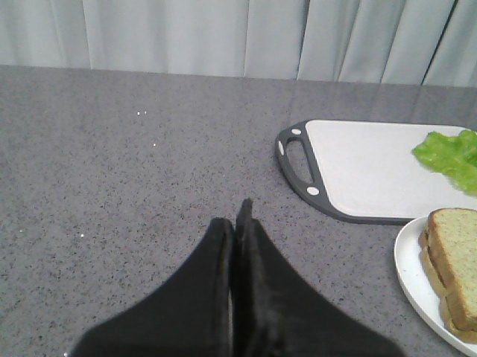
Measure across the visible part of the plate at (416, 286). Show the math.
Physical span ~ 12.7 cm
Opposite edges: (404, 226), (449, 343)
Span in the image = sqrt((449 - 404)**2 + (343 - 226)**2) = 125 px
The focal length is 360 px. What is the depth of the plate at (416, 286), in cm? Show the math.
Depth = focal length * physical span / span in the image = 360 * 12.7 / 125 = 36.6 cm
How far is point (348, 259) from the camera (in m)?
0.40
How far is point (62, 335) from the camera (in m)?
0.31
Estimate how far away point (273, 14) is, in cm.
69.6
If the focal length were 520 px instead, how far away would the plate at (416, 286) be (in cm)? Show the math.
Depth = focal length * physical span / span in the image = 520 * 12.7 / 125 = 52.8 cm
